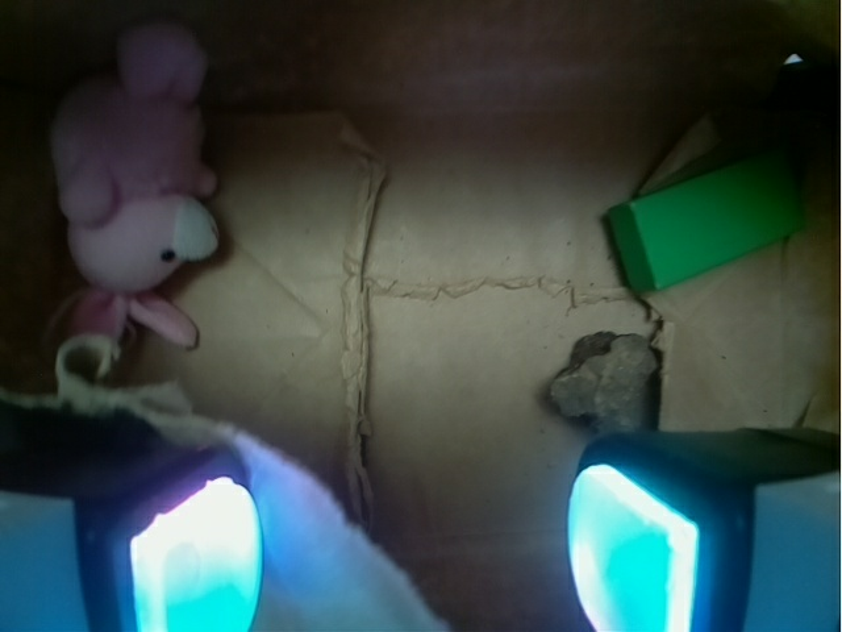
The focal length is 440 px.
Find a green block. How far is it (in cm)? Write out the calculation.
Location: (679, 231)
Endpoints: (692, 178), (723, 262)
Apparent size = sqrt((723 - 692)**2 + (262 - 178)**2) = 90 px
Actual size ~ 3.3 cm
Depth = focal length * actual size / apparent size = 440 * 3.3 / 90 = 16.1 cm
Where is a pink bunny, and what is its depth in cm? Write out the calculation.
Location: (133, 177)
Endpoints: (59, 195), (214, 181)
Apparent size = sqrt((214 - 59)**2 + (195 - 181)**2) = 156 px
Actual size ~ 5.1 cm
Depth = focal length * actual size / apparent size = 440 * 5.1 / 156 = 14.4 cm
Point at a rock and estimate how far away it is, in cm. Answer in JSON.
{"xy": [607, 389], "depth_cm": 15.5}
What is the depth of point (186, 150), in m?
0.150
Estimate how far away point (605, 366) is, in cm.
15.5
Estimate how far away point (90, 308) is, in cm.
15.6
